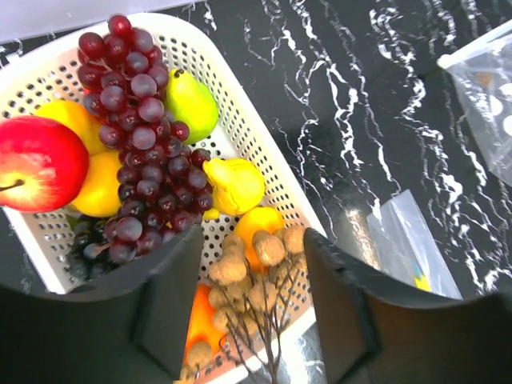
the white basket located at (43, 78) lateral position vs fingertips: 8 inches to the left
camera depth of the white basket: 12 inches
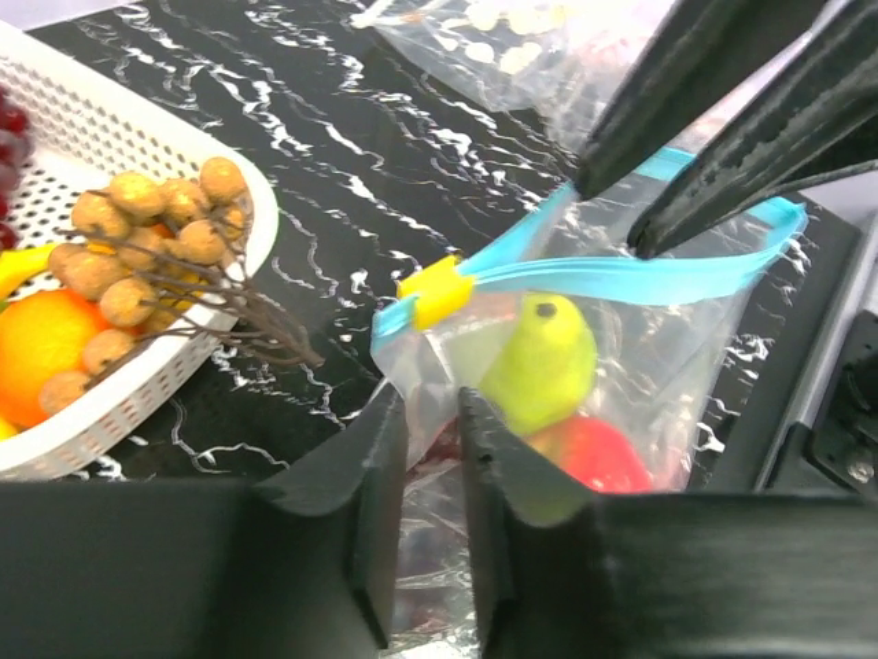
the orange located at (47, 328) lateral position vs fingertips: 7 inches to the left
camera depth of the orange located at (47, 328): 10 inches
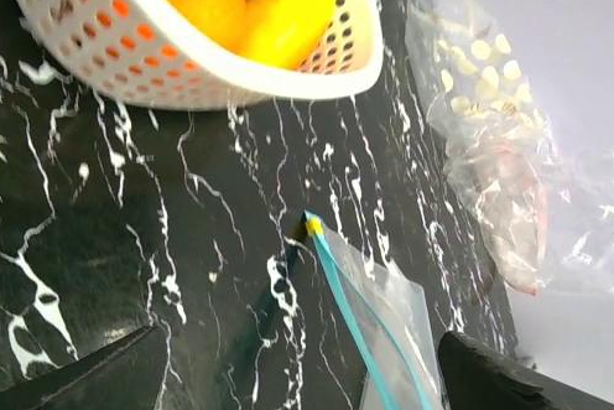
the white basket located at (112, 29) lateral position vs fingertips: 3 inches to the left
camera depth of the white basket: 7 inches
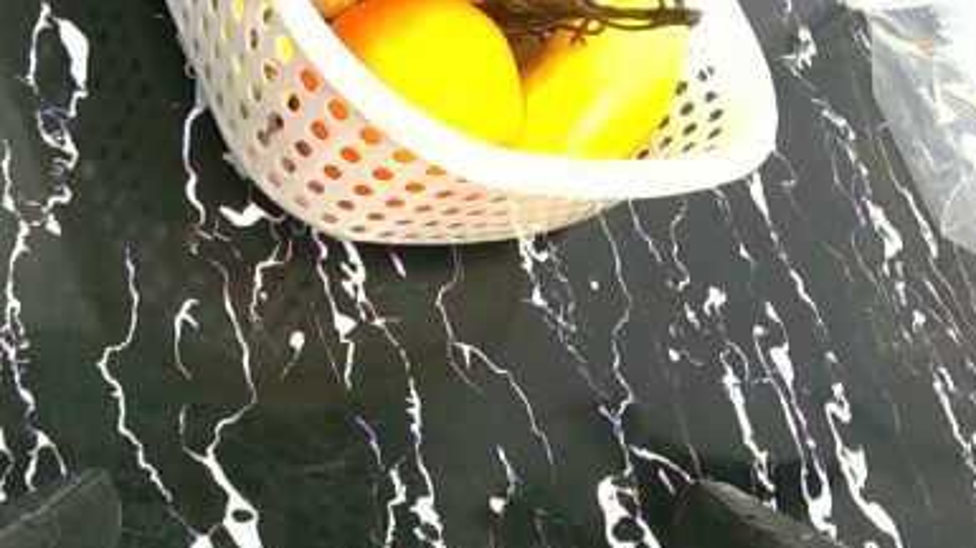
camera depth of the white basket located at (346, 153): 12 inches
